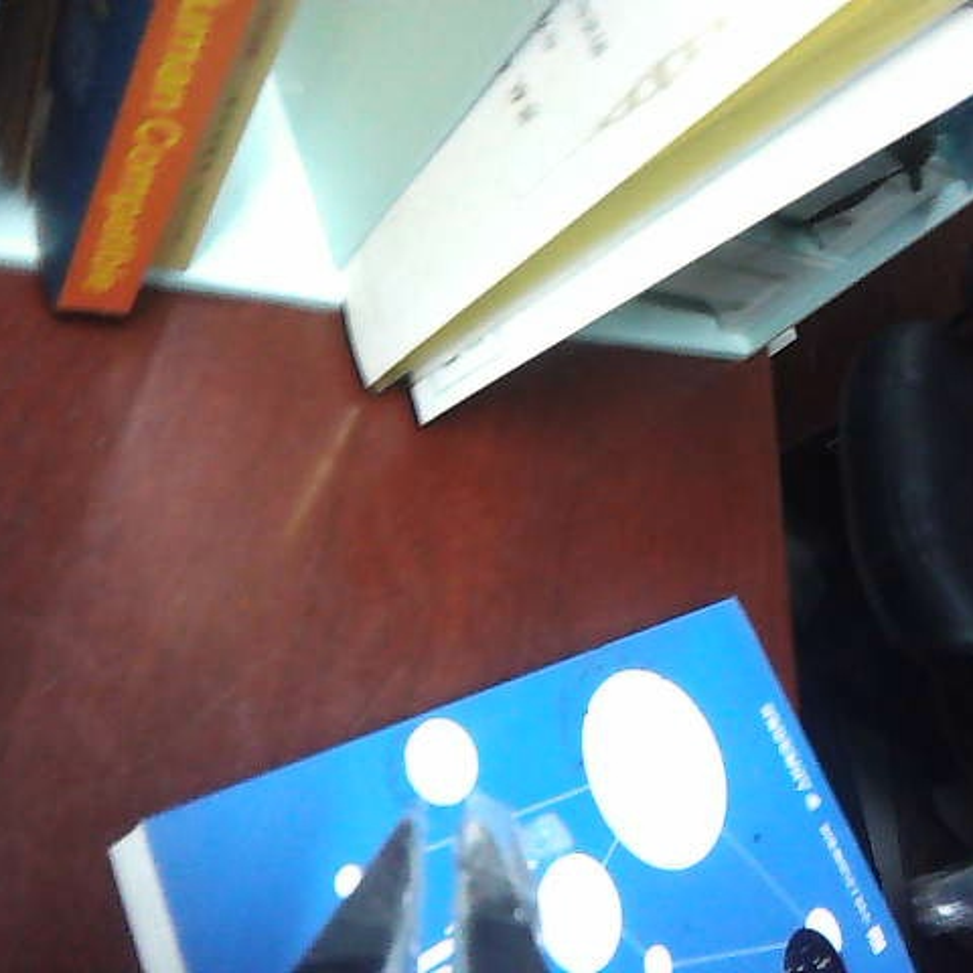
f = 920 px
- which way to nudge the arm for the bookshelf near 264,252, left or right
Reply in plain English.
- Should be left.
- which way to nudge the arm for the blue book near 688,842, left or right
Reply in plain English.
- Should be right.
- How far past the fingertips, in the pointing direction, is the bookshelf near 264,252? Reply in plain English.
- Something like 10.0 inches.
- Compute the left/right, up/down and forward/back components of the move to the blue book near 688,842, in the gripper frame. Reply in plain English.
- It's 2.3 inches to the right, 6.4 inches down and 5.5 inches forward.
